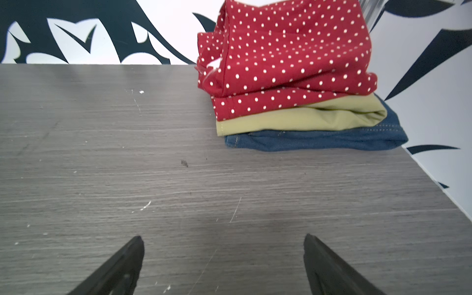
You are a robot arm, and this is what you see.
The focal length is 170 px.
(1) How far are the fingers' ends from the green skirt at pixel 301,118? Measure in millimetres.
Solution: ~151 millimetres.
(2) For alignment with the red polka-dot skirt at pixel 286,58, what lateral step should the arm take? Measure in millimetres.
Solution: Right 67 millimetres.
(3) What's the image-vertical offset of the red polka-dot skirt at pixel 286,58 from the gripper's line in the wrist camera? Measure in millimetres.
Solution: Up 89 millimetres.
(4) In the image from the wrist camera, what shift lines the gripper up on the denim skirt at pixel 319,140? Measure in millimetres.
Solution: Right 122 millimetres and up 1 millimetre.
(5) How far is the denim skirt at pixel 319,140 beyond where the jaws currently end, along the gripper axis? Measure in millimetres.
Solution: ~129 millimetres.
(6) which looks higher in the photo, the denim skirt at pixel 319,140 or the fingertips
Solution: The denim skirt at pixel 319,140 is higher in the photo.
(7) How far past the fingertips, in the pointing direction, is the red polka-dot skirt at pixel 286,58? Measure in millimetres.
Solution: ~135 millimetres.
